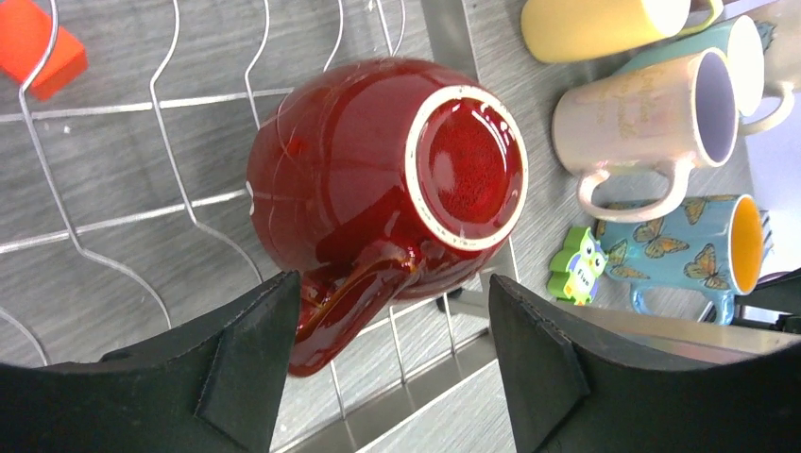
(1) If objects were handed over in order from the top of the image to the bottom, which of the green owl block seen at (579, 260) or the red mug would be handed over last?
Solution: The green owl block.
(2) Suppose the lens is sharp at the distance of the orange block seen at (25, 23). Is the green owl block seen at (579, 260) blurry from being behind the focus or in front of the focus?
Solution: Behind the focus.
(3) A gripper starting at the camera moves straight at a fixed speed. Which of the blue butterfly cup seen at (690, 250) or the red mug takes less time to reach?
Solution: The red mug.
(4) Dragging the blue butterfly cup to the left in the image: away from the centre or toward the centre?
Solution: Toward the centre.
(5) For a viewer looking at a mirror reflection of this photo, which item sits on the left-hand side, the orange block seen at (25, 23) or the red mug?
Solution: The red mug.
(6) If the image were flipped so that left becomes right, which side of the green owl block seen at (579, 260) would the orange block seen at (25, 23) be on, right or left?
Solution: Right.
